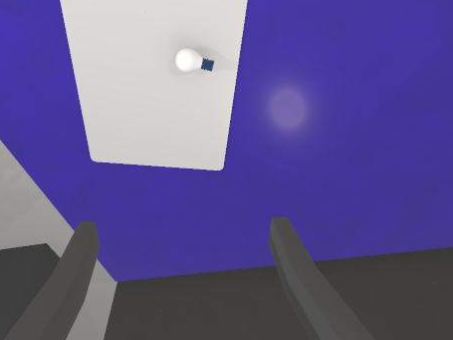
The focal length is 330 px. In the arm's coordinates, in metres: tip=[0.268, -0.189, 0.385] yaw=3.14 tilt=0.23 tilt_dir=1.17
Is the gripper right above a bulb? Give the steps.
Bulb: pixel (192, 61)
Spot straight below the gripper: (204, 2)
Error right in the picture ≈ -0.011 m
Error up in the picture ≈ -0.058 m
Picture right, in the arm's axes = (cos(yaw), sin(yaw)) = (cos(3.14), sin(3.14)) = (-1.000, 0.002)
Picture up, in the arm's axes = (-sin(yaw), cos(yaw)) = (-0.002, -1.000)
Move = error right × picture right + error up × picture up = -0.011 × (-1.000, 0.002) + (-0.058) × (-0.002, -1.000) = (0.011, 0.058) m
New position = tip + move = (0.268, -0.189) + (0.011, 0.058) = (0.279, -0.131) m
Length of the move = √(0.011² + 0.058²) = 0.059 m
Lined up (within 0.02 m)? 0.059 ≥ 0.02, so no
